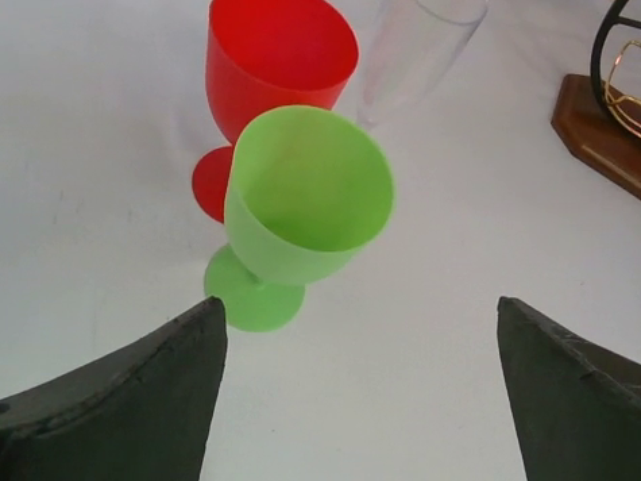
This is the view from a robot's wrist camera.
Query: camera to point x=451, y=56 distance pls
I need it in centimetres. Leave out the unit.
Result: 29.9
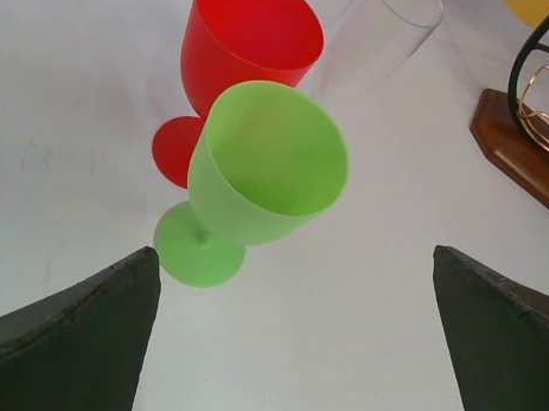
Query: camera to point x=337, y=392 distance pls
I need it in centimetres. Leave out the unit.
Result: 37.9
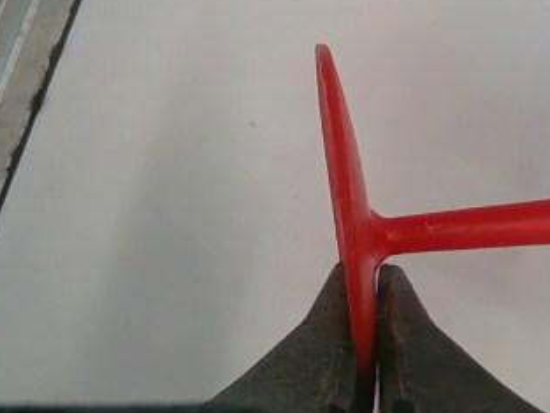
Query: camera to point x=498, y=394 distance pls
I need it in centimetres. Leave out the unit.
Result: 7.8
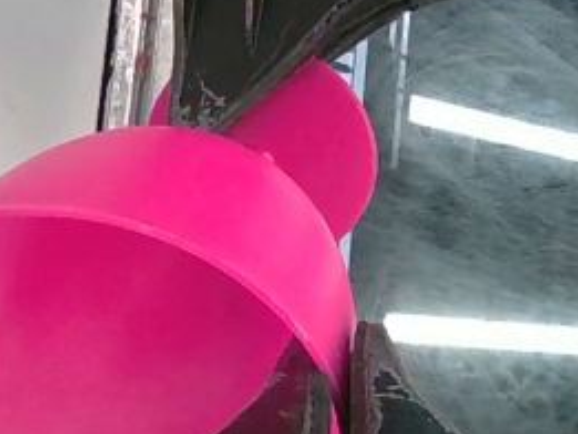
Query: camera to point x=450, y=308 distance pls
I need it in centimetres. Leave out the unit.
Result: 46.3
